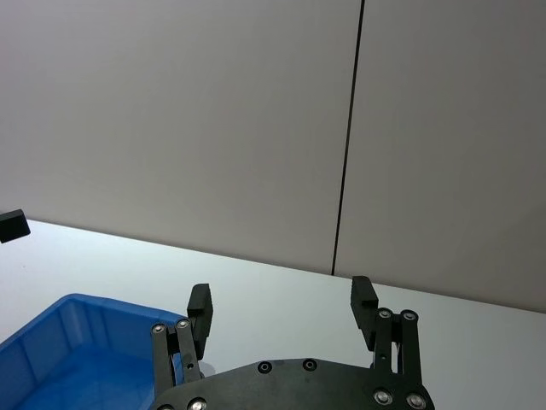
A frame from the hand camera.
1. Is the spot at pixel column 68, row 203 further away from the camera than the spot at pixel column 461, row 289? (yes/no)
Yes.
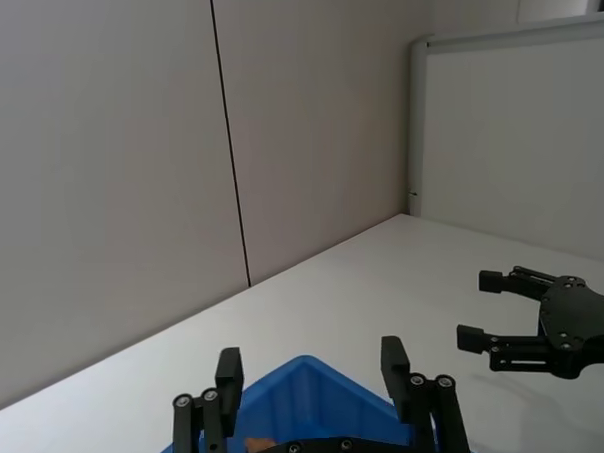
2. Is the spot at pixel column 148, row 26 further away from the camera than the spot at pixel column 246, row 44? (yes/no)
No.
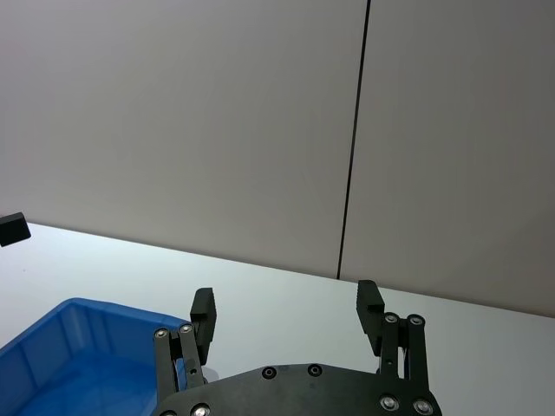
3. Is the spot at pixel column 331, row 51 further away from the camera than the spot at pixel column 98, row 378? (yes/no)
Yes.
